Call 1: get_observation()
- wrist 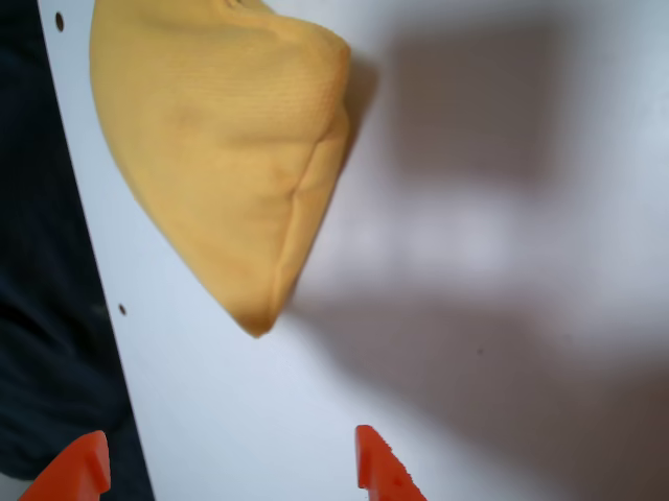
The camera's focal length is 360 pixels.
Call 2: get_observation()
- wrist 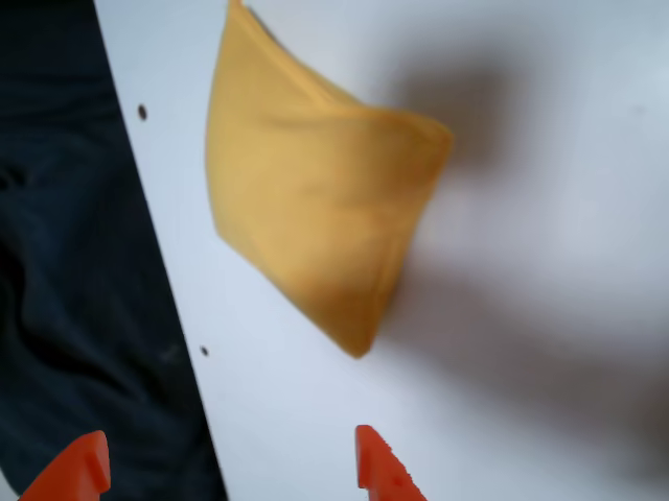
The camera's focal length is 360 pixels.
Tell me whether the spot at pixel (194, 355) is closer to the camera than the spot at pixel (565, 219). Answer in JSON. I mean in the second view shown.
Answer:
{"answer": false}
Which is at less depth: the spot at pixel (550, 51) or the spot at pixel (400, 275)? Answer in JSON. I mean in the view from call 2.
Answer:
{"answer": "spot at pixel (550, 51)"}
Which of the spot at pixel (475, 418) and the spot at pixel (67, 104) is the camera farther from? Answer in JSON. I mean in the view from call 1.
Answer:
{"answer": "spot at pixel (67, 104)"}
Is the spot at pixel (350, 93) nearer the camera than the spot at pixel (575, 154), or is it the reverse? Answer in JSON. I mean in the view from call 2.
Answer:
{"answer": "spot at pixel (575, 154)"}
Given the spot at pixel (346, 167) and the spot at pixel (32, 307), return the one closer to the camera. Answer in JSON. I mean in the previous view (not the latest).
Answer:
{"answer": "spot at pixel (346, 167)"}
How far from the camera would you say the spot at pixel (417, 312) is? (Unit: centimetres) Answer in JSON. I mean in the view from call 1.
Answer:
{"answer_cm": 12.8}
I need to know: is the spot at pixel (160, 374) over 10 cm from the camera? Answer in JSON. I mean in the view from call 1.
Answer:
{"answer": true}
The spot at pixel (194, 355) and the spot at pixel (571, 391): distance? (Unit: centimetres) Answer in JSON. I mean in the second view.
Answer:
{"answer_cm": 26.5}
